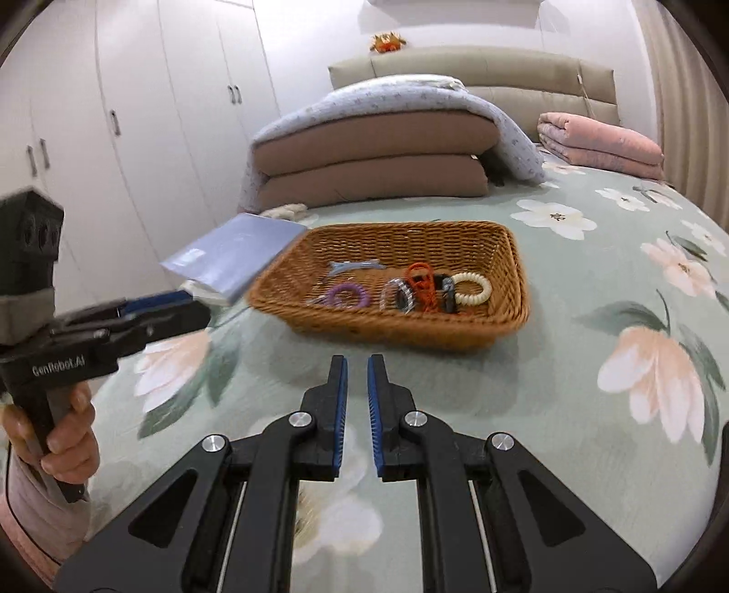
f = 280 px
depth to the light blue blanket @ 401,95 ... 54.3 centimetres
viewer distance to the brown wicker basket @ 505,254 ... 28.5 centimetres
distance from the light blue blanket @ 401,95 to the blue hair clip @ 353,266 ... 47.2 centimetres
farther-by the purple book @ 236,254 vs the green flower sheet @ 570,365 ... 27.6 centimetres
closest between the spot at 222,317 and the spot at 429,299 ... The spot at 429,299
